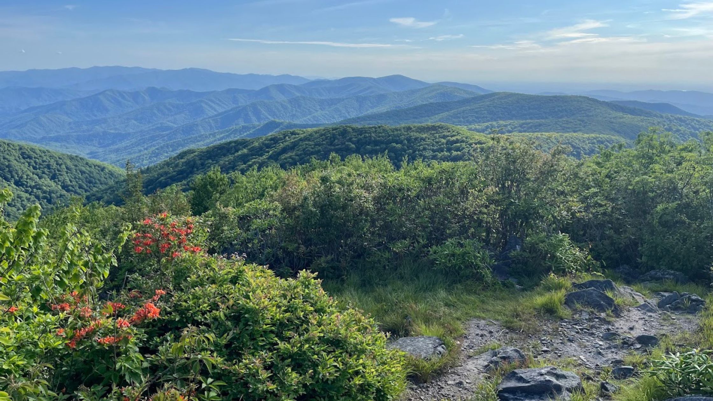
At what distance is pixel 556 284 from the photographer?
717 cm

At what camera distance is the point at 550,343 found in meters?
5.47

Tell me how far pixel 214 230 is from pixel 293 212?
1498mm

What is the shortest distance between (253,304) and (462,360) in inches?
110

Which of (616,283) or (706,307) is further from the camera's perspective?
(616,283)

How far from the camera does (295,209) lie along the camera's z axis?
8.02 meters

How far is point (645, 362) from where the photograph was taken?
4754 mm

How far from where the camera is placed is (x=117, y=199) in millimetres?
68062

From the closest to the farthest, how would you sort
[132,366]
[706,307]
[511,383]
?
[132,366], [511,383], [706,307]

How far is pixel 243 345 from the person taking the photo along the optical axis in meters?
3.54

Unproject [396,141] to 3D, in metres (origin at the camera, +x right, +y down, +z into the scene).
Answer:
(6.96, -10.21, 70.69)

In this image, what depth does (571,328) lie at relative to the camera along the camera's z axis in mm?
5824

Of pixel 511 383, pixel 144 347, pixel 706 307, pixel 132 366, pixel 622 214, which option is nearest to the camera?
pixel 132 366

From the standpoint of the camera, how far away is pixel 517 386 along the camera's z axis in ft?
13.9

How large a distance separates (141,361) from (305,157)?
66771 mm

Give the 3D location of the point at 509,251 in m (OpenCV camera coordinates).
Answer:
(3.12, 1.05, 8.37)

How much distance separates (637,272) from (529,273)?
2.59 metres

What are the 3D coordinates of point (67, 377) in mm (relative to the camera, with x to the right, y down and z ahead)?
(-2107, 1289, 2975)

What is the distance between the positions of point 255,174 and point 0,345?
88.7ft

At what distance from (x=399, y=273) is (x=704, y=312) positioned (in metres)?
4.58

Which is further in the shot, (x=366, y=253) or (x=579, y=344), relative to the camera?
(x=366, y=253)

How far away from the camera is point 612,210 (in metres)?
9.25

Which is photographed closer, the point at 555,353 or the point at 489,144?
the point at 555,353
